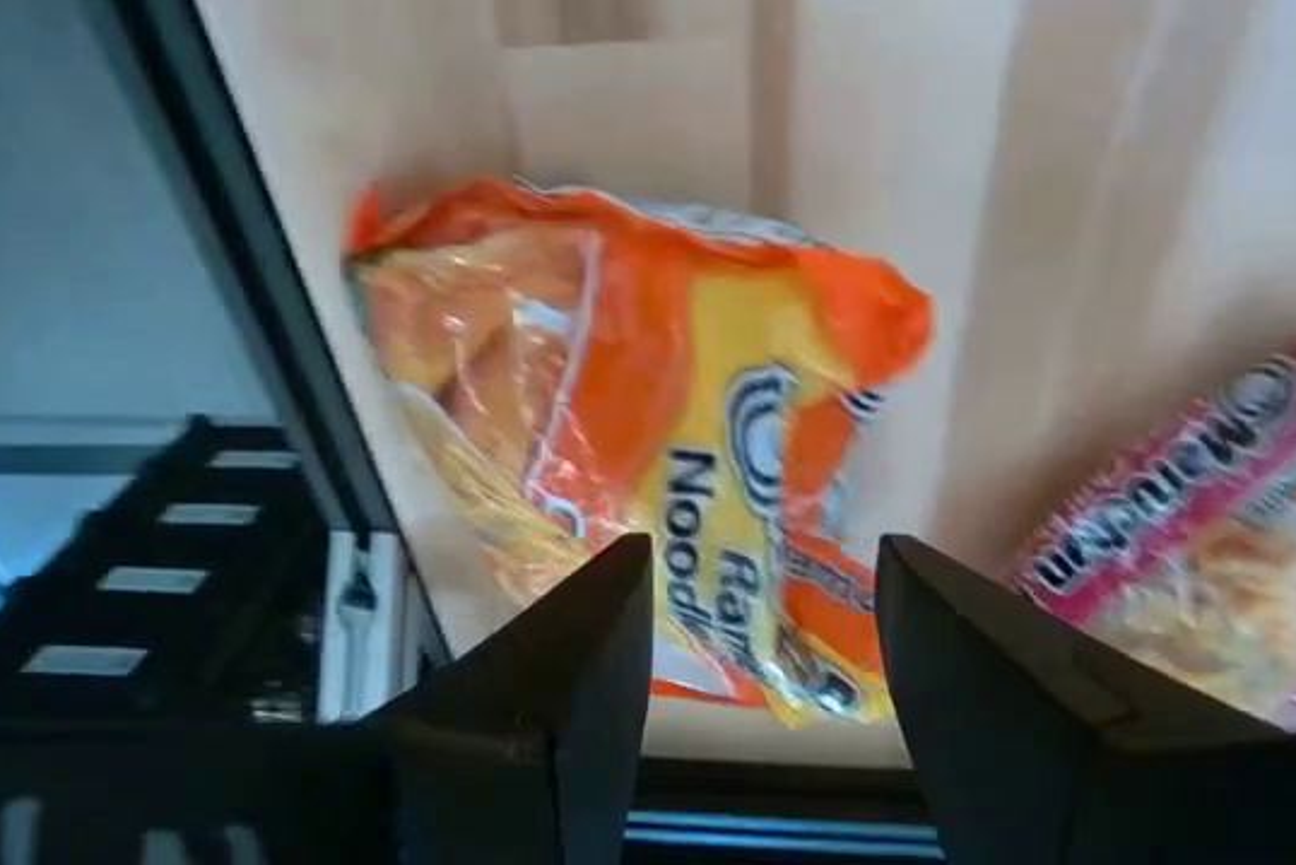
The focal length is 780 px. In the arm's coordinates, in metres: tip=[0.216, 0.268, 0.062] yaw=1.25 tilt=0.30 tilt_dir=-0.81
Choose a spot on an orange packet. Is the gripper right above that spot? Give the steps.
Orange packet: pixel (639, 432)
Spot straight below the gripper: (784, 448)
Offset right in the image ≈ -0.026 m
Offset up in the image ≈ 0.000 m
Image right, in the arm's axes = (cos(yaw), sin(yaw)) = (cos(1.25), sin(1.25)) = (0.315, 0.949)
Image up, in the arm's axes = (-sin(yaw), cos(yaw)) = (-0.949, 0.315)
Move = offset right × image right + offset up × image up = -0.026 × (0.315, 0.949) + 0.000 × (-0.949, 0.315) = (-0.008, -0.025) m
Target = tip + move = (0.216, 0.268) + (-0.008, -0.025) = (0.208, 0.243) m
Length of the move = √((-0.008)² + (-0.025)²) = 0.026 m
Lined up (within 0.02 m)? 0.026 ≥ 0.02, so no
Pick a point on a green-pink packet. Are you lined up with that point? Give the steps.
Green-pink packet: pixel (1265, 555)
Spot straight below the gripper: (784, 448)
Offset right in the image ≈ 0.098 m
Offset up in the image ≈ -0.033 m
Image right, in the arm's axes = (cos(yaw), sin(yaw)) = (cos(1.25), sin(1.25)) = (0.315, 0.949)
Image up, in the arm's axes = (-sin(yaw), cos(yaw)) = (-0.949, 0.315)
Move = offset right × image right + offset up × image up = 0.098 × (0.315, 0.949) + (-0.033) × (-0.949, 0.315) = (0.062, 0.083) m
Target = tip + move = (0.216, 0.268) + (0.062, 0.083) = (0.278, 0.351) m
Length of the move = √(0.062² + 0.083²) = 0.104 m
Lined up (within 0.02 m)? 0.104 ≥ 0.02, so no
